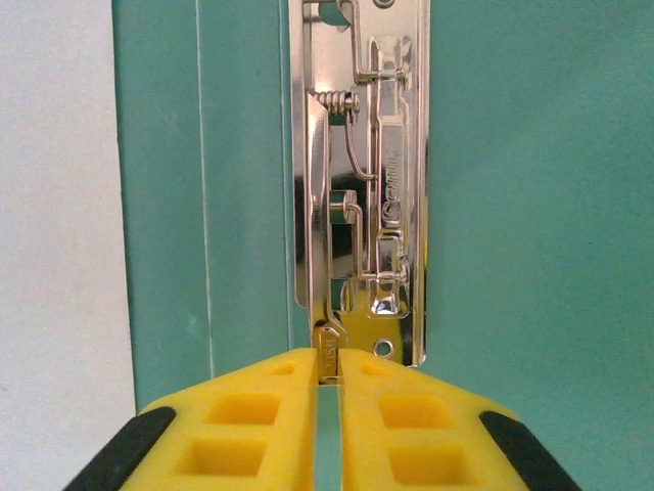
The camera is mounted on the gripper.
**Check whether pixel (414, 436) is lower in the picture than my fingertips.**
Yes.

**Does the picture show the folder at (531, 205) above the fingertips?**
Yes.

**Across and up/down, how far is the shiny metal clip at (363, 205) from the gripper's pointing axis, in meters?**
In the end effector's frame, pointing the fingers straight at the shiny metal clip at (363, 205) calls for a shift of 0.007 meters right and 0.035 meters up.

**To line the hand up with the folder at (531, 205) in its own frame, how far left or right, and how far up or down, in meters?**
The alignment correction needed for the folder at (531, 205) in the gripper frame is 0.053 meters right and 0.030 meters up.

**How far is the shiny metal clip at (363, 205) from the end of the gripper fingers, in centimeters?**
About 3.9 centimeters from the shiny metal clip at (363, 205).

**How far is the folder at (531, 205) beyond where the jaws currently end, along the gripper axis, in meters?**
0.029 meters more.

